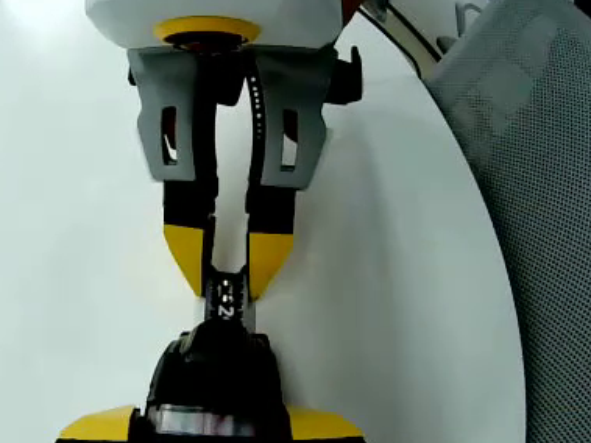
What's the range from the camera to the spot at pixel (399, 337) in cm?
18.5 cm

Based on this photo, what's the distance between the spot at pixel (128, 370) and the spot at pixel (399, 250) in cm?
18.4 cm

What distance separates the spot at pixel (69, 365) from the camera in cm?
14.3 cm

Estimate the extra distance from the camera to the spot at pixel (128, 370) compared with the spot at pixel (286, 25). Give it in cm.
6.9 cm

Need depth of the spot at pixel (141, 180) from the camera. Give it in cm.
21.7 cm

